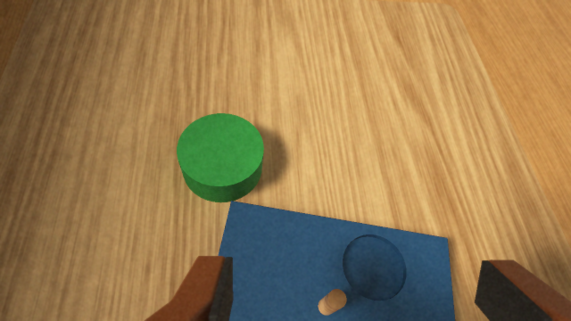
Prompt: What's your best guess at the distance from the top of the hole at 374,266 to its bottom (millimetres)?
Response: around 5 millimetres

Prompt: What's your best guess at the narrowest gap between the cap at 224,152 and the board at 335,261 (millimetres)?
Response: around 5 millimetres

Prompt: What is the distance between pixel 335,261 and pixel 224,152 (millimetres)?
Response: around 95 millimetres

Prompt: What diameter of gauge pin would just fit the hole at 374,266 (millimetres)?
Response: around 39 millimetres

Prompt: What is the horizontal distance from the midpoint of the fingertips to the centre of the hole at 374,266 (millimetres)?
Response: around 46 millimetres

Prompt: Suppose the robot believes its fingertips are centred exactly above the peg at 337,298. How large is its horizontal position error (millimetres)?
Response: around 9 millimetres

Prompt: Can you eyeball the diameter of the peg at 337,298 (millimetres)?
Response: around 9 millimetres

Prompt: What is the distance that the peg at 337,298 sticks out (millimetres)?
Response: around 27 millimetres

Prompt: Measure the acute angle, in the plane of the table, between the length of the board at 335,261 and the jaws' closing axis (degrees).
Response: around 8 degrees

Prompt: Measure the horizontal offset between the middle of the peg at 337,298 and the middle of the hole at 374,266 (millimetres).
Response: around 38 millimetres

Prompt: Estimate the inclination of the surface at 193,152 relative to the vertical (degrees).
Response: around 90 degrees

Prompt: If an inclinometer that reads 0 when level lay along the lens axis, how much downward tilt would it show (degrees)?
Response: around 60 degrees

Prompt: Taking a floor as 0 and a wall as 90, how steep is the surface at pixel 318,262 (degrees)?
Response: around 0 degrees

